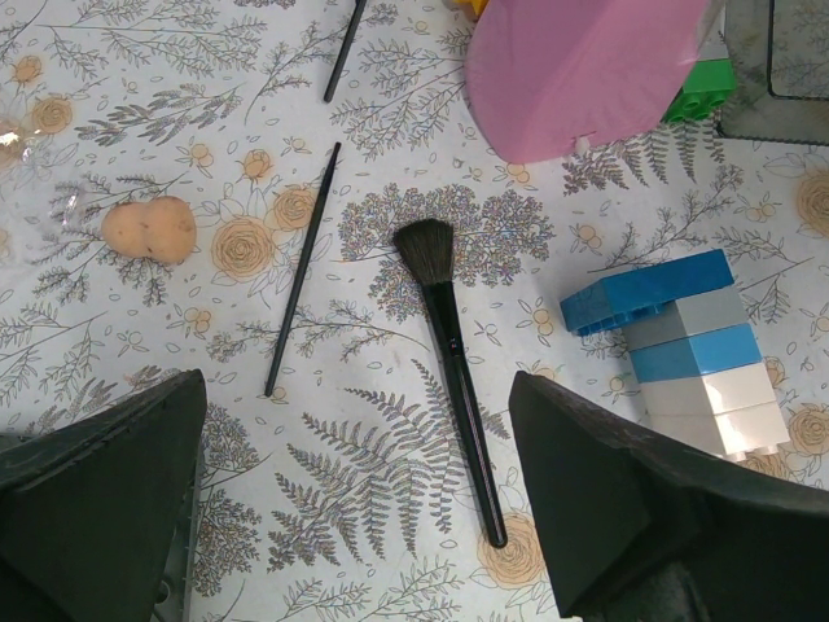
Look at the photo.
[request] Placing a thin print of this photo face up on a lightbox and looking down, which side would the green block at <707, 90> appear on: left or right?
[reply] right
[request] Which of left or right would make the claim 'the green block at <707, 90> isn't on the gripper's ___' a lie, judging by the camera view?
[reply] right
